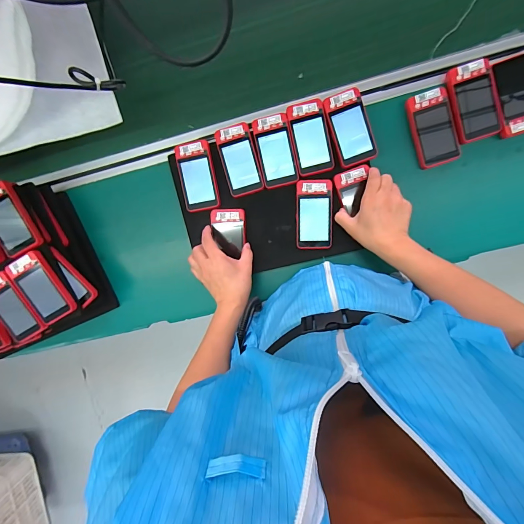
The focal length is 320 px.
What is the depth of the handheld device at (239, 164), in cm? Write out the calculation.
Opposite edges: (229, 126), (249, 194)
Physical size ≈ 12.5 cm
Size in the image = sqrt((249 - 229)^2 + (194 - 126)^2) = 71 px
Depth = focal length * physical size / size in the image = 320 * 12.5 / 71 = 56.3 cm
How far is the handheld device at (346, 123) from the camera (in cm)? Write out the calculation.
Opposite edges: (338, 92), (360, 164)
Physical size ≈ 12.7 cm
Size in the image = sqrt((360 - 338)^2 + (164 - 92)^2) = 75 px
Depth = focal length * physical size / size in the image = 320 * 12.7 / 75 = 54.2 cm
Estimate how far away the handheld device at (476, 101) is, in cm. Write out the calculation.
Opposite edges: (465, 63), (482, 139)
Physical size ≈ 12.8 cm
Size in the image = sqrt((482 - 465)^2 + (139 - 63)^2) = 78 px
Depth = focal length * physical size / size in the image = 320 * 12.8 / 78 = 52.5 cm
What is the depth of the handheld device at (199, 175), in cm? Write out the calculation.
Opposite edges: (191, 141), (204, 210)
Physical size ≈ 12.7 cm
Size in the image = sqrt((204 - 191)^2 + (210 - 141)^2) = 70 px
Depth = focal length * physical size / size in the image = 320 * 12.7 / 70 = 58.1 cm
